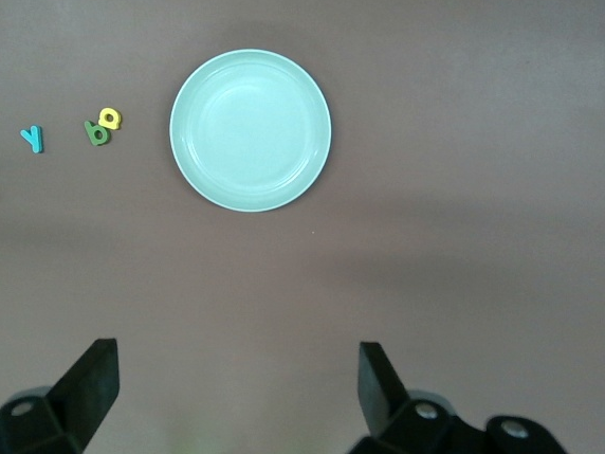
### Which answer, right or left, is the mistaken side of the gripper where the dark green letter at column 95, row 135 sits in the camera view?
right

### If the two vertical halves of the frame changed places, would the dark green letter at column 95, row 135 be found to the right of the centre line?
yes

